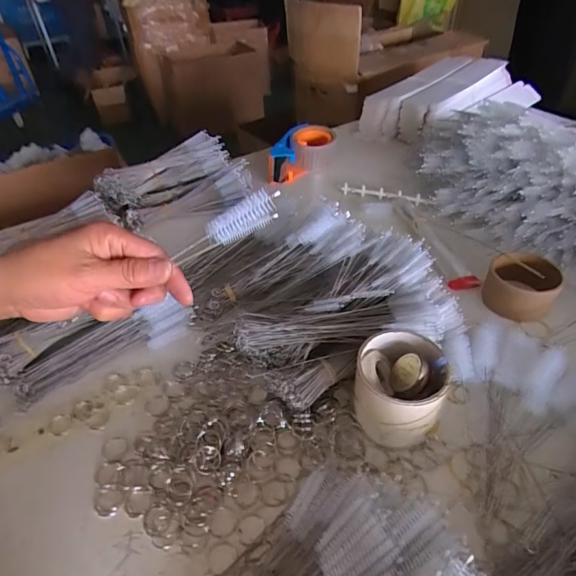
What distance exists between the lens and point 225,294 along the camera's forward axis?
0.539m

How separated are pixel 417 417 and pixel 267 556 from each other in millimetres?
166

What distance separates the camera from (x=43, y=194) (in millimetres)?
1195

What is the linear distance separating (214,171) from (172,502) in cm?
56.5

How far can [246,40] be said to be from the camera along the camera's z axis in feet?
8.043

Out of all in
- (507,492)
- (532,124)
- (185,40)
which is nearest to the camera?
(507,492)

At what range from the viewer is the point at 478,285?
0.560 m

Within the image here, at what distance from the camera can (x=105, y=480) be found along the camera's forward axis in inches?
15.53

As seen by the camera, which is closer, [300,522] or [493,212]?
[300,522]

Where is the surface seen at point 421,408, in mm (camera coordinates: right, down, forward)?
(111, 100, 353)

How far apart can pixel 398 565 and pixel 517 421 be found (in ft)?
0.629

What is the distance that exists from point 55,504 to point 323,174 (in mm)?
656

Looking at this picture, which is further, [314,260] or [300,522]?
[314,260]

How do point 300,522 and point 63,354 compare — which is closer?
point 300,522

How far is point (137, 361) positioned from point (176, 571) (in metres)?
0.228

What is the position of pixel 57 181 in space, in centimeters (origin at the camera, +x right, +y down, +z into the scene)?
(-63.7, -29.5, 117.8)

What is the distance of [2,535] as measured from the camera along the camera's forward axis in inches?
14.42

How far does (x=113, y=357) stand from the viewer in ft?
1.627

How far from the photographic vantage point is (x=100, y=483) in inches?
15.49

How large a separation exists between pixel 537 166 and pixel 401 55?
0.846m

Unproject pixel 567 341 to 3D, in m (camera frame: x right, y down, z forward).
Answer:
(0.305, 0.058, 0.466)

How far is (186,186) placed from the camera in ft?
2.519

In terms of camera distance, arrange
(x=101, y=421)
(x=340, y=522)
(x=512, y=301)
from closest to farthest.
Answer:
1. (x=340, y=522)
2. (x=101, y=421)
3. (x=512, y=301)
